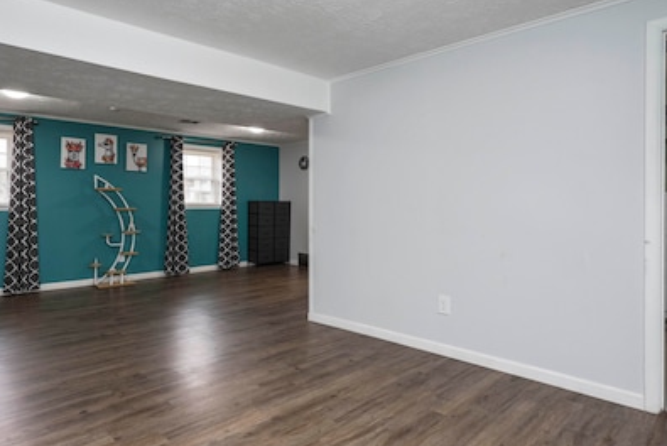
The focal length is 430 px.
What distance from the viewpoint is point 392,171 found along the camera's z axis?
379 cm

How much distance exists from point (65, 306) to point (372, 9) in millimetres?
4458

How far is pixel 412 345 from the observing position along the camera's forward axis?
368 cm

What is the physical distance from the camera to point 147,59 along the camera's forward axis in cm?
279

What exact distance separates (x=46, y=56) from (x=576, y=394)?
387 cm

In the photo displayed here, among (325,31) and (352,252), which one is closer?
(325,31)

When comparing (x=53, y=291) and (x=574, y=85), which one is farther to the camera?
(x=53, y=291)

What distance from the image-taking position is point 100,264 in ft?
19.4

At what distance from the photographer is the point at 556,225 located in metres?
3.04

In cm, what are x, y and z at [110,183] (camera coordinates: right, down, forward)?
(-339, -60, 602)

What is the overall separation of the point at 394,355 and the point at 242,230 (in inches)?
202

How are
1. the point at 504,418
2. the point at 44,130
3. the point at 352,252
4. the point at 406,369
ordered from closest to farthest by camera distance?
1. the point at 504,418
2. the point at 406,369
3. the point at 352,252
4. the point at 44,130

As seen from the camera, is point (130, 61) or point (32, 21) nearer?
point (32, 21)

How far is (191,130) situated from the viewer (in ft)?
21.8

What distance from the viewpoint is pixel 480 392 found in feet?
9.43

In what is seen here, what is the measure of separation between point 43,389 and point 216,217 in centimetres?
523

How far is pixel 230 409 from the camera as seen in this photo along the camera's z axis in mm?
2412

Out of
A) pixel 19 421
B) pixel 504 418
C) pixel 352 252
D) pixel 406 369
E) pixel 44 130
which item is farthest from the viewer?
pixel 44 130

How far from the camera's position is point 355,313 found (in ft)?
13.3

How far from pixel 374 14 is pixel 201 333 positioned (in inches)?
116

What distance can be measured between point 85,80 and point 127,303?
288 centimetres

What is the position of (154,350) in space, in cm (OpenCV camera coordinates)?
(-147, 104, 330)

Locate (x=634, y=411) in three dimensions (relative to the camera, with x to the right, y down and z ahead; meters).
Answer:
(1.65, 1.06, 2.73)
